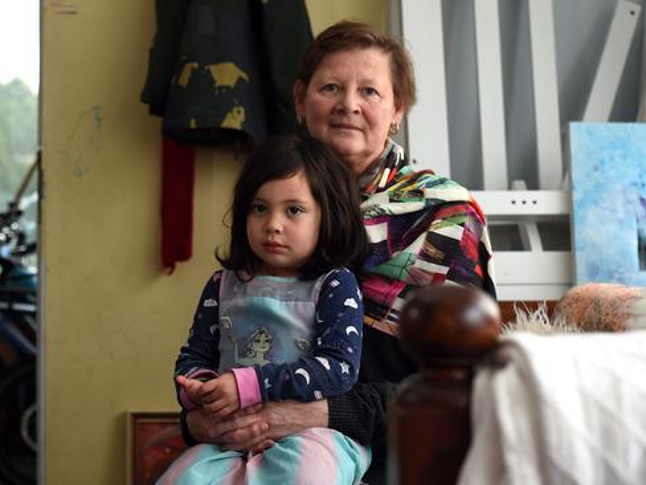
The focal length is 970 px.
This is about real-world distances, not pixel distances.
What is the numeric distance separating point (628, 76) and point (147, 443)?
5.74ft

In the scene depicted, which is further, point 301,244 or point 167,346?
point 167,346

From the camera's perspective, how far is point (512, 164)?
2774 millimetres

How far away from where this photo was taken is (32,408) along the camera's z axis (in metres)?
3.95

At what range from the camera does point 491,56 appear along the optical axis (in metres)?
2.64

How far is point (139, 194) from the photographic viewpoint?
2.84 metres

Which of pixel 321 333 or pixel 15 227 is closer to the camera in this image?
pixel 321 333

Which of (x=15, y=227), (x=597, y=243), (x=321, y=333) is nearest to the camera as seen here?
(x=321, y=333)

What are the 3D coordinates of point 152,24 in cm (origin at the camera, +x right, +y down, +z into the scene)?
(-50, -64, 283)

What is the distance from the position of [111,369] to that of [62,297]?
257 millimetres

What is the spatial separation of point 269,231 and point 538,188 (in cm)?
131

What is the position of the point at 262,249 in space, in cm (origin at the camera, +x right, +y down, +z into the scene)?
(-10, 1, 156)

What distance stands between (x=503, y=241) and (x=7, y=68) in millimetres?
3030

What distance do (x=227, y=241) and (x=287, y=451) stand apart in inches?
54.7

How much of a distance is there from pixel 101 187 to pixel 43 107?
288 millimetres

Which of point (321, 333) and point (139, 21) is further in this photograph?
point (139, 21)

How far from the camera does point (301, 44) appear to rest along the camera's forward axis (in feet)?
8.65

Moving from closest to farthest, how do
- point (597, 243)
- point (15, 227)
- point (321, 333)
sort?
point (321, 333)
point (597, 243)
point (15, 227)

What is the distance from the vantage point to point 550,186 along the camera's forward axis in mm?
2635

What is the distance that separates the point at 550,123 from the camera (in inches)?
104

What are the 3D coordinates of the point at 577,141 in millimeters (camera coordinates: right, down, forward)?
(652, -259, 2508)

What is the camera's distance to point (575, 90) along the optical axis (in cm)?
282

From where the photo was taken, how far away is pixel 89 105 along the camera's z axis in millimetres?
2824
